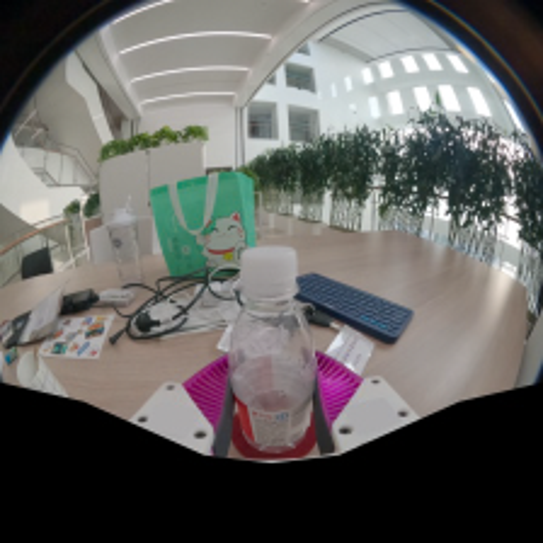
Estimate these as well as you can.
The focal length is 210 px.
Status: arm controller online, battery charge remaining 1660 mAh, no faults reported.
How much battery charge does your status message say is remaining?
1660 mAh
is the spot at (103, 197) closer than 400cm to the camera
yes
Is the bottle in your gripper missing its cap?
No, it has a white cap.
Is the spot at (386, 151) nearer the camera than the dark blue keyboard @ (355, 304), or is it the reverse?
the dark blue keyboard @ (355, 304)
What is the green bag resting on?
The wooden table.
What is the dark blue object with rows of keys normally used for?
It is normally used for typing text into a computer or similar device.
